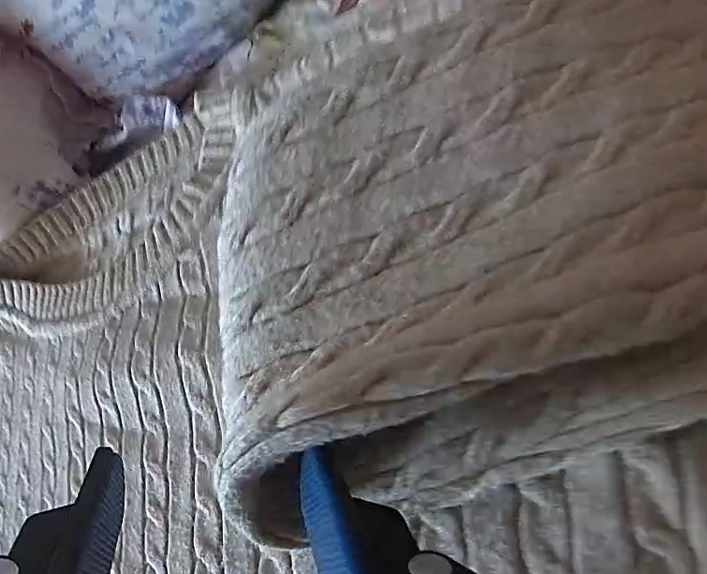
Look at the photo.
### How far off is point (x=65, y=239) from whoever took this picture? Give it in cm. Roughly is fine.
About 30 centimeters.

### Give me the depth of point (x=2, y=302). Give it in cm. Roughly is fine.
About 32 centimeters.

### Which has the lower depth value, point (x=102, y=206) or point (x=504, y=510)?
Point (x=504, y=510).

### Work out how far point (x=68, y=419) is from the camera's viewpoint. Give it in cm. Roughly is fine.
About 25 centimeters.

